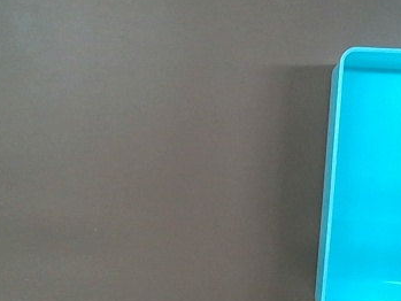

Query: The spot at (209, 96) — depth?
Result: About 535 mm.
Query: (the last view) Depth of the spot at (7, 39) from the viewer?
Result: About 557 mm.
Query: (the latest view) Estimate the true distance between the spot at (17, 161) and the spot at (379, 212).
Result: About 451 mm.
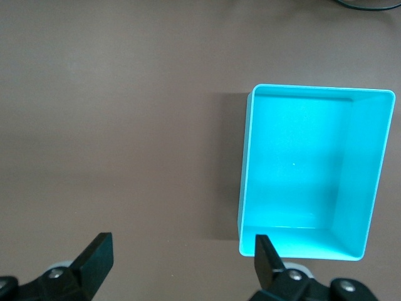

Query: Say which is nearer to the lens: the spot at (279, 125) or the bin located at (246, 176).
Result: The bin located at (246, 176).
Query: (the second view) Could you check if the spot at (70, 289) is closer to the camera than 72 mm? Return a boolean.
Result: False
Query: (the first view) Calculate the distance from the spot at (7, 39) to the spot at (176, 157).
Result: About 240 mm.
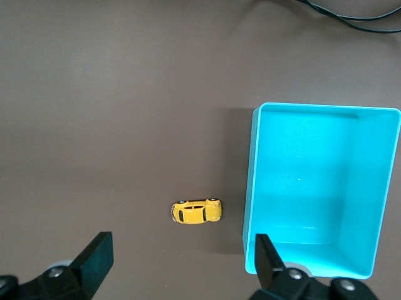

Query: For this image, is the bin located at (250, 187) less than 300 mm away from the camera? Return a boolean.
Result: False
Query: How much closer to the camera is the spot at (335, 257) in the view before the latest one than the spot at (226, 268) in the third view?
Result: 110 mm.
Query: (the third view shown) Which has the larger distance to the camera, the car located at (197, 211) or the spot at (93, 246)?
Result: The car located at (197, 211).
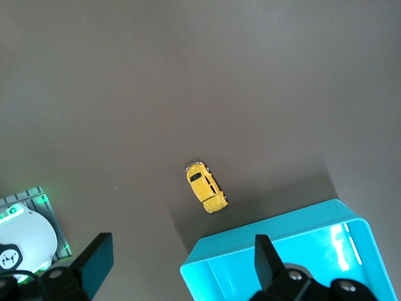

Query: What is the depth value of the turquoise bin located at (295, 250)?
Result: About 489 mm.
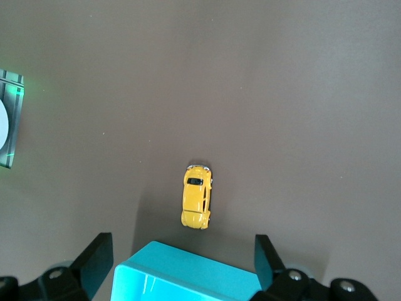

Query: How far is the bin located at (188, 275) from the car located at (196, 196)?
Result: About 117 mm.
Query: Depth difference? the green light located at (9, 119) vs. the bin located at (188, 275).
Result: About 146 mm.
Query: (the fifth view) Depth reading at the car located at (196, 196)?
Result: About 386 mm.
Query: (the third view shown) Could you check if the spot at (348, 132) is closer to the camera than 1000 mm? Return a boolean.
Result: True
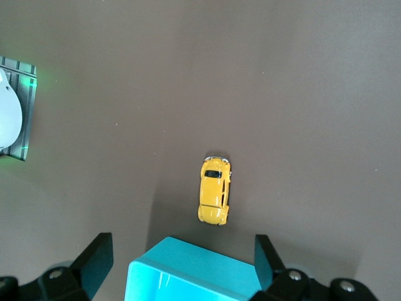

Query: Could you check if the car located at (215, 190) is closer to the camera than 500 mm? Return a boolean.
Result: True
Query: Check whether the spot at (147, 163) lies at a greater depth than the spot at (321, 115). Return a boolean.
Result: True
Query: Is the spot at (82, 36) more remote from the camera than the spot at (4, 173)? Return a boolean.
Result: False
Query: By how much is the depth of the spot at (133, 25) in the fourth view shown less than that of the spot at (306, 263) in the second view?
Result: 112 mm.
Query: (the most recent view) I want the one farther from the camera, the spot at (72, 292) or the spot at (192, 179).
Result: The spot at (192, 179).
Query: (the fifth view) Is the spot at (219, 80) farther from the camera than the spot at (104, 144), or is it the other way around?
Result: The spot at (104, 144).
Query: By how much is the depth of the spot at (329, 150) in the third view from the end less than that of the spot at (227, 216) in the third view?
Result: 105 mm.
